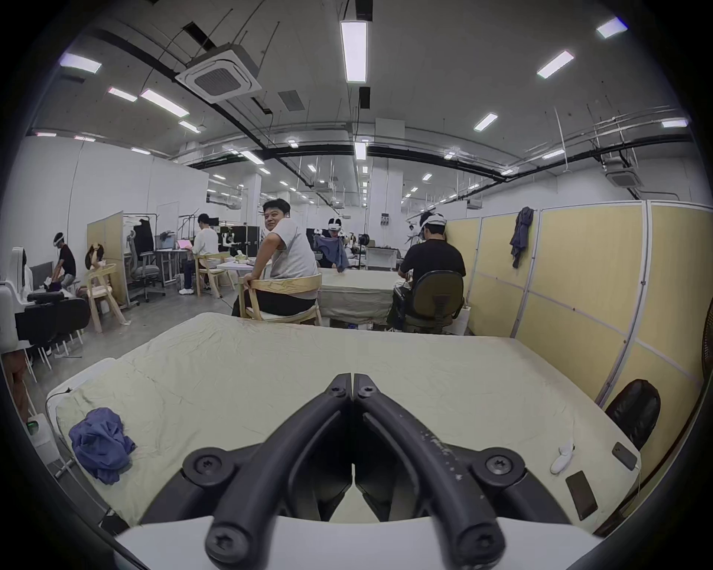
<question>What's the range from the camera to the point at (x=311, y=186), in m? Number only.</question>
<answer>7.374</answer>
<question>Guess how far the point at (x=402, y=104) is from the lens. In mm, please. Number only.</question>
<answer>4626</answer>
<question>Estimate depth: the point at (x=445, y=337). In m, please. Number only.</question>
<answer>1.069</answer>
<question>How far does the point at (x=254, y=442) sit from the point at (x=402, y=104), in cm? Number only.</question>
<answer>734.9</answer>
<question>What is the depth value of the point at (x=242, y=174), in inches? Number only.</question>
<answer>272.9</answer>
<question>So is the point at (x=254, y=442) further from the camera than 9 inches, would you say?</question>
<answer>yes</answer>
